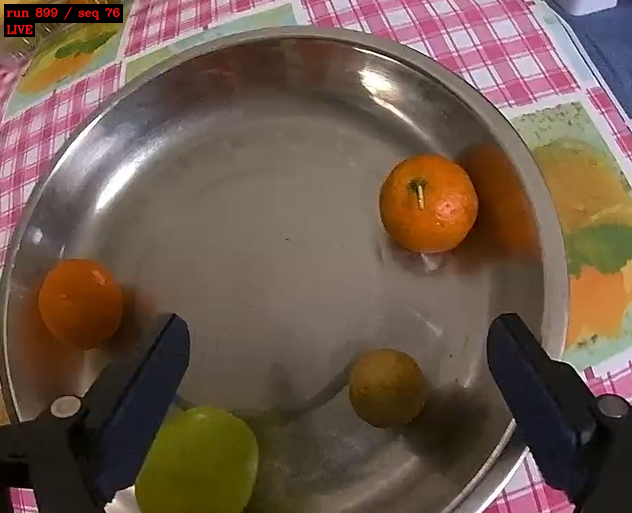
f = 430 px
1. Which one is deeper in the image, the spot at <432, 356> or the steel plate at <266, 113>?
the steel plate at <266, 113>
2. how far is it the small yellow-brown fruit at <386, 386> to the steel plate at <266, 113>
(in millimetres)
140 mm
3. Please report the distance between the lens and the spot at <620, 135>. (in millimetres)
161 mm
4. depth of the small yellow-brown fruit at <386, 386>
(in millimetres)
132 mm
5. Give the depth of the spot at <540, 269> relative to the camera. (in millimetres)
123 mm
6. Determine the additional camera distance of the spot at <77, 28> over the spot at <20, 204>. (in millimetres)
64 mm
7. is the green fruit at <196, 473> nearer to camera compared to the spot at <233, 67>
yes
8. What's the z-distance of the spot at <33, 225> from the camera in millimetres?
179 mm
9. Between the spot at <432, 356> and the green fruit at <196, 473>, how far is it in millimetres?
91 mm
